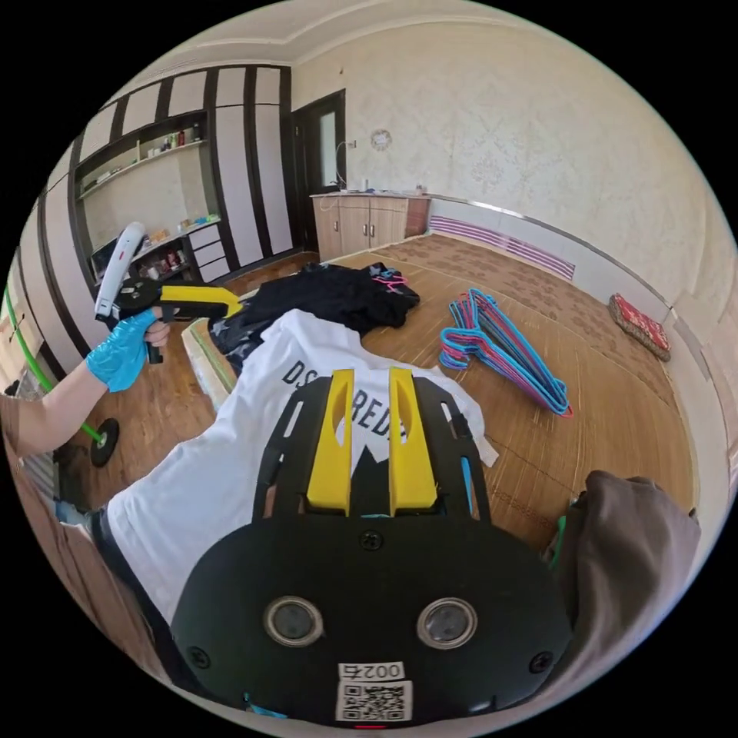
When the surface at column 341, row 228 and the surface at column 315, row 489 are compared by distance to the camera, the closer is the surface at column 315, row 489.
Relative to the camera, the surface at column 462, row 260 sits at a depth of forty-seven inches.
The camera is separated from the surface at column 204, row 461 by eleven inches.
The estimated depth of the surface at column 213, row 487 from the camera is ten inches.
